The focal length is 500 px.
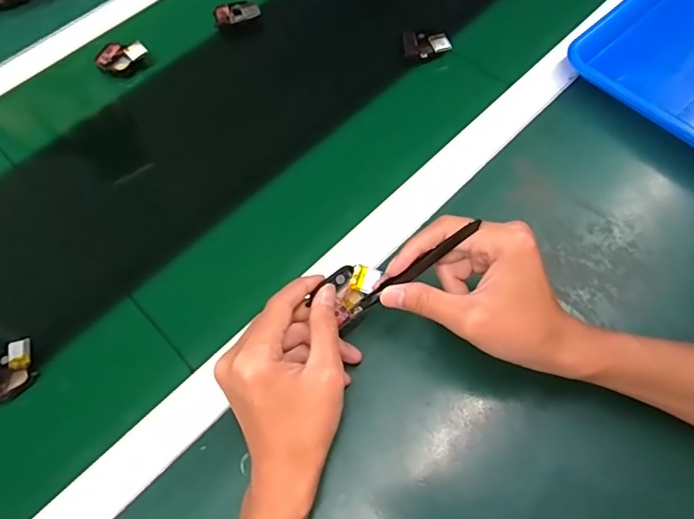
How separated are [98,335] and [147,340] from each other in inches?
1.54

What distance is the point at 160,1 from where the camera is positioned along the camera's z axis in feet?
1.977

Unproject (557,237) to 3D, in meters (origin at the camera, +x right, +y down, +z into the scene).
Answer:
(0.182, -0.019, 0.424)

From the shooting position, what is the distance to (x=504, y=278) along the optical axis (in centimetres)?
31.2

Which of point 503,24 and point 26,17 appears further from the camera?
point 503,24

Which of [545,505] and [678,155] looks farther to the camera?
[678,155]

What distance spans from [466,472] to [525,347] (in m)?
0.105

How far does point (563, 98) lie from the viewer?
0.486m

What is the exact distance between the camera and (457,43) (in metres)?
0.809

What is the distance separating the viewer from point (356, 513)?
34.7 cm

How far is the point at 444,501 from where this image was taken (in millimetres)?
346

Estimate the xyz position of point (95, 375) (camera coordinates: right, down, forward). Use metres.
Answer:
(-0.201, 0.093, 0.414)

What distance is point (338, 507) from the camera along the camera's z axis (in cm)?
34.9

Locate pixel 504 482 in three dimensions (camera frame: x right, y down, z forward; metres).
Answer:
(0.110, 0.156, 0.347)

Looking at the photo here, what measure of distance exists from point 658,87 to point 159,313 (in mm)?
556

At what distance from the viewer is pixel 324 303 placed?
0.355 m

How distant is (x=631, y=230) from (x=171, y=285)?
1.295 feet

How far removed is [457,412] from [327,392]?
10.9 cm

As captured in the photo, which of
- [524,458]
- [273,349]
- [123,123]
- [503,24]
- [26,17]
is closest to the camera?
[273,349]

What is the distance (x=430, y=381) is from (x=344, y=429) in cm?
7.4

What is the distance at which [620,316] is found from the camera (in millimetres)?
391

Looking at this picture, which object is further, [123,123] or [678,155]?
[123,123]

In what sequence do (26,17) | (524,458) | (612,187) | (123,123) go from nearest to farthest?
(524,458)
(612,187)
(26,17)
(123,123)
